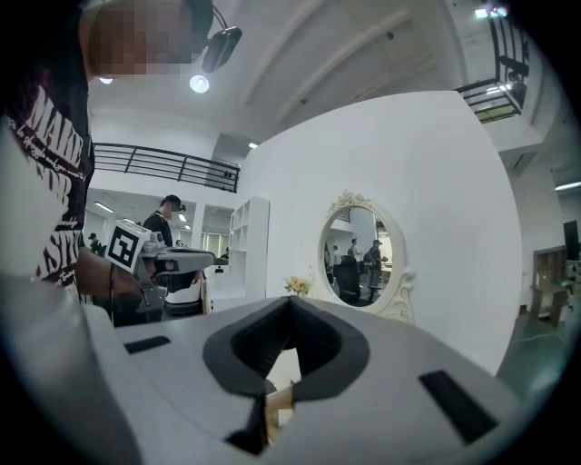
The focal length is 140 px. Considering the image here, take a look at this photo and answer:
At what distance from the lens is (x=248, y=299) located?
55.07 inches

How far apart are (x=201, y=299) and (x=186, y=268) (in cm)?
285.9

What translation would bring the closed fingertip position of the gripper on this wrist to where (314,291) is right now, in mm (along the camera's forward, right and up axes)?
(774, 179, -369)

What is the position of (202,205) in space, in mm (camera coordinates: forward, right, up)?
(3122, -2203, 625)

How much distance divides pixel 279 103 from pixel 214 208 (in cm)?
462.5

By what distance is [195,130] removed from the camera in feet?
11.139

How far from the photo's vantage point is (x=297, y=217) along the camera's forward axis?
115.2cm

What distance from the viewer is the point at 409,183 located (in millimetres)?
496

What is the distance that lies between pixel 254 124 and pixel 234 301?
5500 millimetres

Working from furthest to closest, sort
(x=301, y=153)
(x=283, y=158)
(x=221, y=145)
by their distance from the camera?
(x=221, y=145) > (x=283, y=158) > (x=301, y=153)

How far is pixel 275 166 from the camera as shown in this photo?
1681 mm

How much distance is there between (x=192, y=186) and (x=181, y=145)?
1.662m

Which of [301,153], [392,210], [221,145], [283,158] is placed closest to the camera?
[392,210]

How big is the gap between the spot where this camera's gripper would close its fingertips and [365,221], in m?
0.720

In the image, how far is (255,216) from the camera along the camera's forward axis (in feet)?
5.209

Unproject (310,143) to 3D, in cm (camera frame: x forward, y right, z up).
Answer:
(114.0, 19.9, 80.2)

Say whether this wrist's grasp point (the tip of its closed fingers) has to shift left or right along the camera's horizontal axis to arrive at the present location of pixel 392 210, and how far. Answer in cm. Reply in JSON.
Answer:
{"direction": "right", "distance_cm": 49.7}

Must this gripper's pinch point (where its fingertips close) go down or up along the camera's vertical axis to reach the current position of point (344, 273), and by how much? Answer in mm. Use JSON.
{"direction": "down", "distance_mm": 206}

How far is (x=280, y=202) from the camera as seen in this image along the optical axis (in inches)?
56.61

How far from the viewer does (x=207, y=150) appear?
361.0 cm

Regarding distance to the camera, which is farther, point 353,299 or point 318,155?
point 318,155

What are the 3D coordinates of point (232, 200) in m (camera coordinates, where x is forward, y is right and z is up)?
(3.587, -1.568, 0.831)

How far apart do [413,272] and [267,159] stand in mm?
2172

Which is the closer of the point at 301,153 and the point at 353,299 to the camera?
the point at 353,299

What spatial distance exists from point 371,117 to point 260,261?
1.655 metres

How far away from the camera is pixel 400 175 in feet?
1.740
